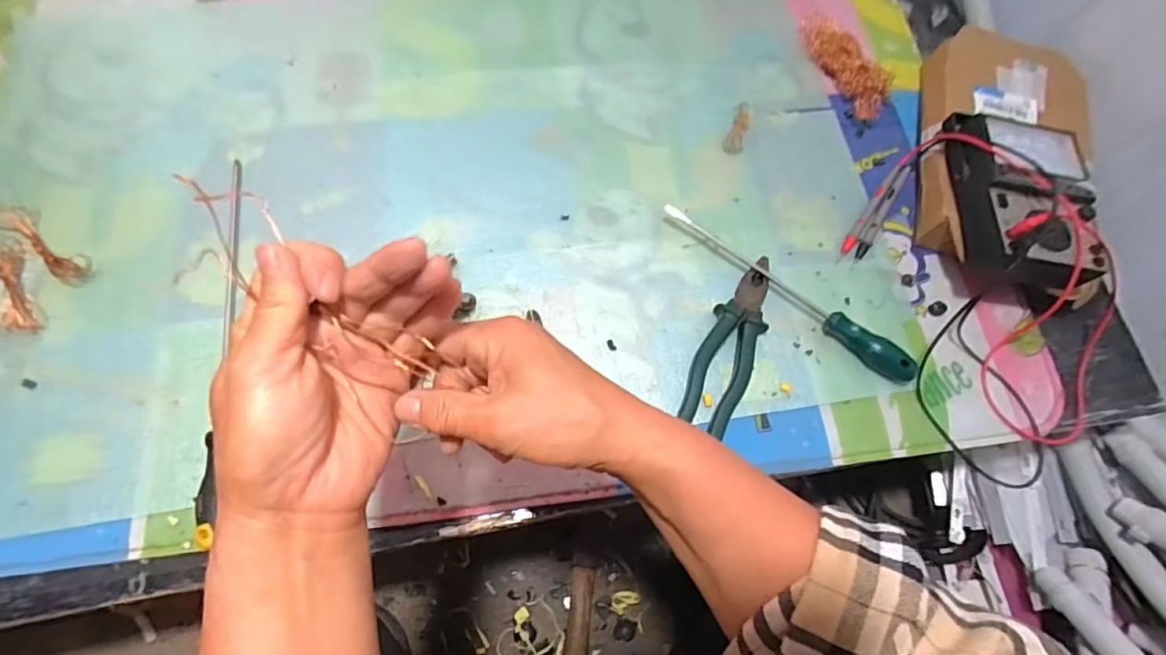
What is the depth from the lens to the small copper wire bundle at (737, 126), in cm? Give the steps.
Opposite edges: (745, 101), (730, 155)
Physical size across the line of sight: about 6.3 cm
Apparent size = sqrt((745 - 730)^2 + (155 - 101)^2) = 56 px
Focal length: about 560 px
Depth = focal length * physical size / apparent size = 560 * 6.3 / 56 = 63.0 cm
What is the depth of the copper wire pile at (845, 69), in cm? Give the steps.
Opposite edges: (806, 20), (877, 116)
Physical size across the line of sight: about 14.5 cm
Apparent size = sqrt((877 - 806)^2 + (116 - 20)^2) = 119 px
Depth = focal length * physical size / apparent size = 560 * 14.5 / 119 = 68.2 cm
